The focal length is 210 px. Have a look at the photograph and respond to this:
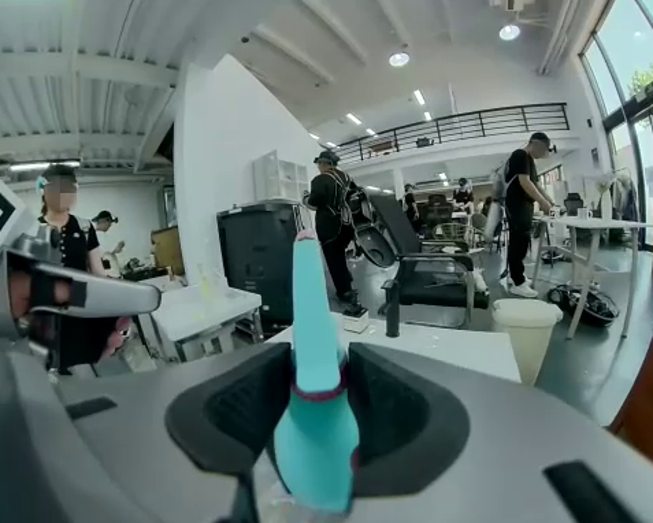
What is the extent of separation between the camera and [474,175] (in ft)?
14.900

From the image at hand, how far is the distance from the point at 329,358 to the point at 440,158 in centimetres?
608.5

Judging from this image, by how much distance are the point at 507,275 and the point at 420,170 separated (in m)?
4.479

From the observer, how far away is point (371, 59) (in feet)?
14.342

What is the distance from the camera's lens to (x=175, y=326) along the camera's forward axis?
752 millimetres

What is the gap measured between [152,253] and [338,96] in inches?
260.88

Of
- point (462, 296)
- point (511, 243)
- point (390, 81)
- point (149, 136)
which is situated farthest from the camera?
point (390, 81)

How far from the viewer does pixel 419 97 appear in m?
4.585

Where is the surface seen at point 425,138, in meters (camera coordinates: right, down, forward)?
(2.755, -3.363, 4.862)

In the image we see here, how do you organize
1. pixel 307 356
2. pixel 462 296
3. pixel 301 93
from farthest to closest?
pixel 301 93
pixel 462 296
pixel 307 356

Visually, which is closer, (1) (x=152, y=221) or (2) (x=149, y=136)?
(2) (x=149, y=136)

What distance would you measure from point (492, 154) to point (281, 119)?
16.087 feet

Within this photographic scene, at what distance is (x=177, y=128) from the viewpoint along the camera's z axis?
4.193 ft

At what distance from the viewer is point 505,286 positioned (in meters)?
1.809

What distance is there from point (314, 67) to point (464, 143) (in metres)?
4.702

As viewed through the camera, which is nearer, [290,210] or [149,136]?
[290,210]

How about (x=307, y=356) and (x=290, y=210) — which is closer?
(x=307, y=356)

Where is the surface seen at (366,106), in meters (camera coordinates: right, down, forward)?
(1.211, -4.652, 5.207)

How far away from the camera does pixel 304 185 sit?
3320 mm

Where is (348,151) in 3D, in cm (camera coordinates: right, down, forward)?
(74.5, -369.9, 637.7)

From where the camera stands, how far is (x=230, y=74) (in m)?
2.133

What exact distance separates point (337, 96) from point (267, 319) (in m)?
6.936

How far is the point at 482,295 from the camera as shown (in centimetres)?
84.1
